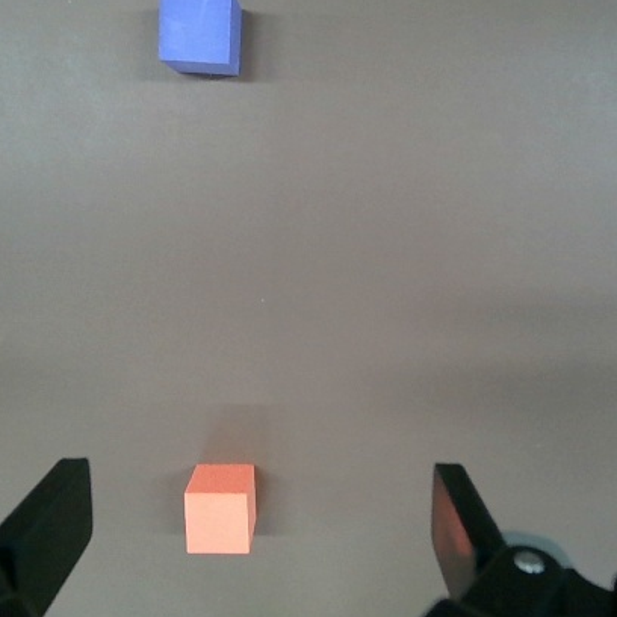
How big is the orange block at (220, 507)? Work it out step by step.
Physical span: about 8.2 cm
Edges: (220, 465), (220, 552)
Span in the image = 552 - 465 = 87 px
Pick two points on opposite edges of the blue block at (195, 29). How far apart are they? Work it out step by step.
Physical span: about 6.7 cm
Edges: (158, 29), (239, 31)
Span in the image = sqrt((239 - 158)^2 + (31 - 29)^2) = 81 px
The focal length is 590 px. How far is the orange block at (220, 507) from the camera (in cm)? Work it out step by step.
Distance from the camera = focal length * physical span / span in the image = 590 * 8.2 / 87 = 55.6 cm
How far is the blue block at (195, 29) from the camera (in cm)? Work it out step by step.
Distance from the camera = focal length * physical span / span in the image = 590 * 6.7 / 81 = 48.8 cm
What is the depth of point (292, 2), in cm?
53.4
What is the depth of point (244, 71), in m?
0.545
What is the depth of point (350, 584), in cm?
63.2
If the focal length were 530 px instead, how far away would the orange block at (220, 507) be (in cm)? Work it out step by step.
Distance from the camera = focal length * physical span / span in the image = 530 * 8.2 / 87 = 50.0 cm
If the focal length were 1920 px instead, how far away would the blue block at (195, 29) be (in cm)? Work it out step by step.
Distance from the camera = focal length * physical span / span in the image = 1920 * 6.7 / 81 = 158.8 cm
